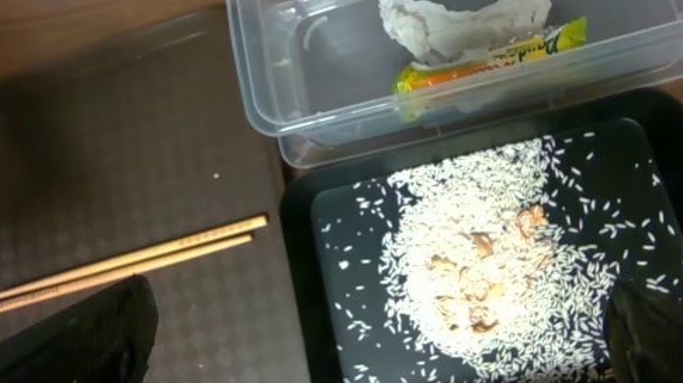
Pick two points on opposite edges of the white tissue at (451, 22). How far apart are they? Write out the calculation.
Actual size ≈ 11.8 cm
Endpoints: (387, 33), (551, 5)
Apparent size = √((551 − 387)² + (33 − 5)²) = 166 px
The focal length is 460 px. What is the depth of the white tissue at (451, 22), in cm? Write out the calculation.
Depth = focal length × actual size / apparent size = 460 × 11.8 / 166 = 32.7 cm
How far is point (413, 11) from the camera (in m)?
0.339
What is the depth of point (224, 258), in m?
0.353
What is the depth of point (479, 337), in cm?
31.3
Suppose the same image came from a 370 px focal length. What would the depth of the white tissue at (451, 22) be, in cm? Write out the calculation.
Depth = focal length × actual size / apparent size = 370 × 11.8 / 166 = 26.3 cm
